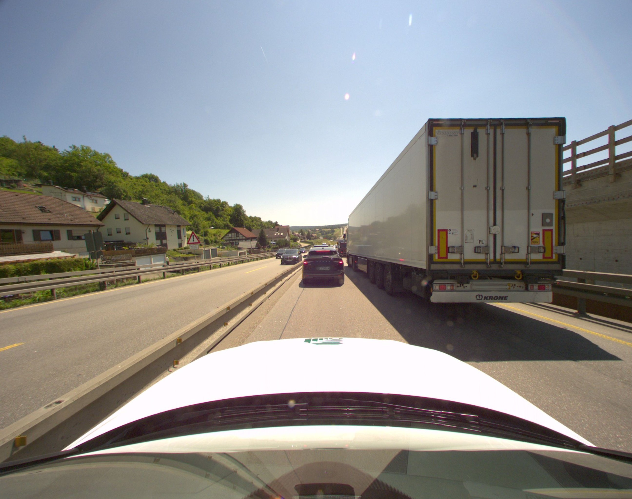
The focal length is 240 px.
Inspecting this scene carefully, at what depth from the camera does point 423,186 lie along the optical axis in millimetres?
4661

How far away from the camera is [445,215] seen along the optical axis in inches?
168

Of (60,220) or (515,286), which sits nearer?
(515,286)

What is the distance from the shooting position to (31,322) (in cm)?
554

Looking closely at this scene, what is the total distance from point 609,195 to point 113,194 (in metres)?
105

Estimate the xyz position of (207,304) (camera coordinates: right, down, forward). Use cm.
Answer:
(-329, 161, 687)

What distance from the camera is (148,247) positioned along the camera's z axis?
38500 millimetres

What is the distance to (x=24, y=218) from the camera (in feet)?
81.7

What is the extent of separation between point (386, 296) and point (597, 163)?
8.33 meters

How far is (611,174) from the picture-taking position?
742 centimetres

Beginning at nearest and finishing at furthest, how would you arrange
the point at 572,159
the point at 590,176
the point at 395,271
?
the point at 572,159
the point at 395,271
the point at 590,176

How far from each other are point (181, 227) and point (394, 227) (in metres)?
61.8

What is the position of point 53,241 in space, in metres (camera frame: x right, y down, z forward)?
(-30.41, -0.78, 26.91)

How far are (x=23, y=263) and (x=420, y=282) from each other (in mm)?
37877

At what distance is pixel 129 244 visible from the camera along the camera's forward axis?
40969 mm

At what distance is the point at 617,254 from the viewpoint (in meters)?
8.34

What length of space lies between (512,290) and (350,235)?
13.3 m

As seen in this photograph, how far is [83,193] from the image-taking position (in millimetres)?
63202

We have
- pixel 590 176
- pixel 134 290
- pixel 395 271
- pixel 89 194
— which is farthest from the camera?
pixel 89 194

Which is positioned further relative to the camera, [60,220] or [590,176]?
[60,220]

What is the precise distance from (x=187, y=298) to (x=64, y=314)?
9.31 ft

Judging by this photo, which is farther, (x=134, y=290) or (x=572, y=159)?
(x=134, y=290)

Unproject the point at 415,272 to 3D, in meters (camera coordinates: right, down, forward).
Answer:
(2.54, 0.64, 6.30)
